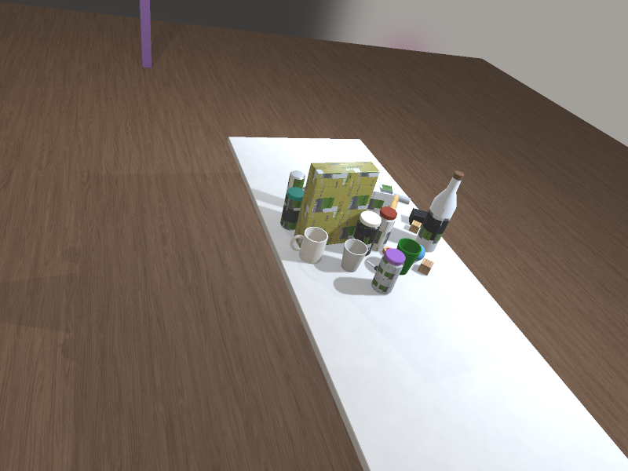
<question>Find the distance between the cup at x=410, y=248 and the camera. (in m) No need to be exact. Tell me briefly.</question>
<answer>The cup at x=410, y=248 is at a depth of 1.4 m.</answer>
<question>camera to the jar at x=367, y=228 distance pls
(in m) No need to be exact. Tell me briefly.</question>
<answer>The depth of the jar at x=367, y=228 is 1.3 m.</answer>
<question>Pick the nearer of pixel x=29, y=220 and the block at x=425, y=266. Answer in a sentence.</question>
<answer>Comparing pixel x=29, y=220 and the block at x=425, y=266, the smaller distance from the camera belongs to the block at x=425, y=266.</answer>
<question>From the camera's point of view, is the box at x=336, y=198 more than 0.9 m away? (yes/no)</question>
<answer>yes</answer>
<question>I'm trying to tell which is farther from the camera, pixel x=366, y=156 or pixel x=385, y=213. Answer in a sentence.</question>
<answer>Measured from the camera, the farther of pixel x=366, y=156 and pixel x=385, y=213 is pixel x=366, y=156.</answer>
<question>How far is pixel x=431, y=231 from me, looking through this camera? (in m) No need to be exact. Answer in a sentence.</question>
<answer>The estimated depth of pixel x=431, y=231 from the camera is 1.5 m.</answer>
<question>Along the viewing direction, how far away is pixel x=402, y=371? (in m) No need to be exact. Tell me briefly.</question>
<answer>Along the camera's viewing axis, pixel x=402, y=371 is 1.1 m out.</answer>
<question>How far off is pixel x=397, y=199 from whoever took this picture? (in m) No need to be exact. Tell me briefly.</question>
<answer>The distance between the lens and pixel x=397, y=199 is 1.7 m.</answer>
